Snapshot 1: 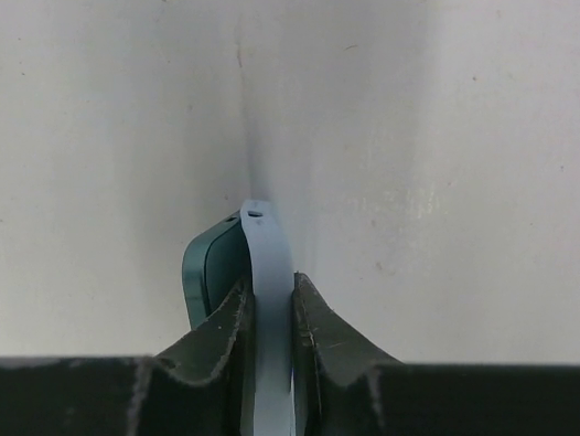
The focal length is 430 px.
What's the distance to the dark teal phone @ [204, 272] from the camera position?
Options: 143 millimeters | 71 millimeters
143 millimeters
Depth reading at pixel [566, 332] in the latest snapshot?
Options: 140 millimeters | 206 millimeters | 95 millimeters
206 millimeters
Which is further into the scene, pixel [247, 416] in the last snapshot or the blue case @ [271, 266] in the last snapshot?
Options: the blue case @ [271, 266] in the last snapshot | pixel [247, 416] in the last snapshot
the blue case @ [271, 266] in the last snapshot
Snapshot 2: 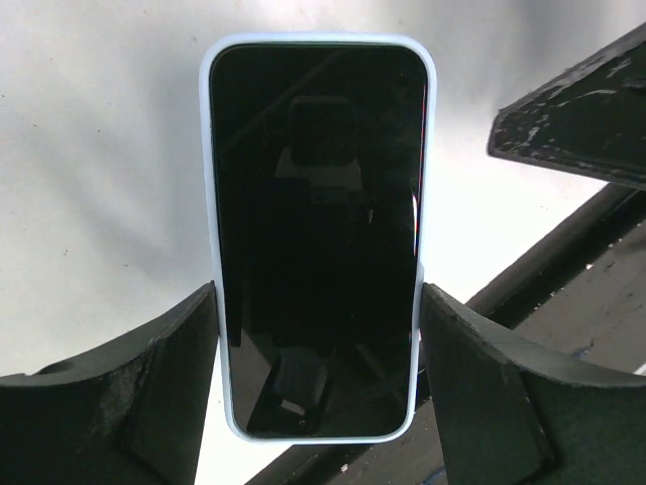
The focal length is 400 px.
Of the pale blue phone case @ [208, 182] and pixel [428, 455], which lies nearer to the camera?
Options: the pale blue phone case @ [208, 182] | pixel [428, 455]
the pale blue phone case @ [208, 182]
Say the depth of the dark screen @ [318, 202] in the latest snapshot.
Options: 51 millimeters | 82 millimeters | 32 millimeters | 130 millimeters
130 millimeters
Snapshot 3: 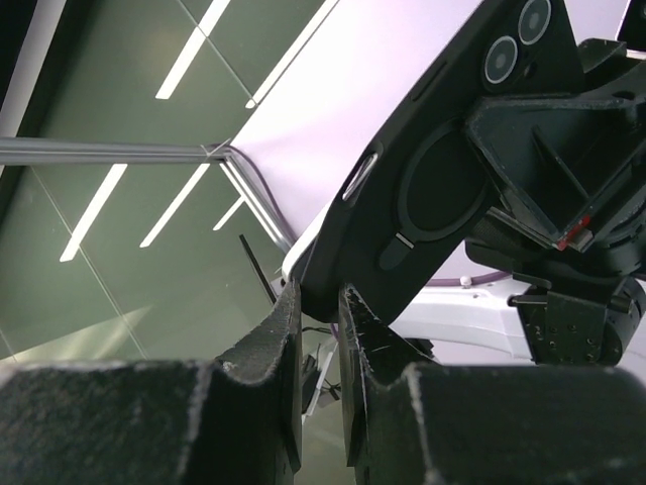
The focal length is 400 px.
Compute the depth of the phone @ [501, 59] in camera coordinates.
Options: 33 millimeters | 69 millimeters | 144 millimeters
144 millimeters
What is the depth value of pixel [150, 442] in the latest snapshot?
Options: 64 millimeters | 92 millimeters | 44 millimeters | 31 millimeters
31 millimeters
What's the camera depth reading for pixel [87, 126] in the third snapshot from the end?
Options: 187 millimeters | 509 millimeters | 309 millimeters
187 millimeters
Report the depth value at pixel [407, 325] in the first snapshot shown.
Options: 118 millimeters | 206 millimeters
206 millimeters
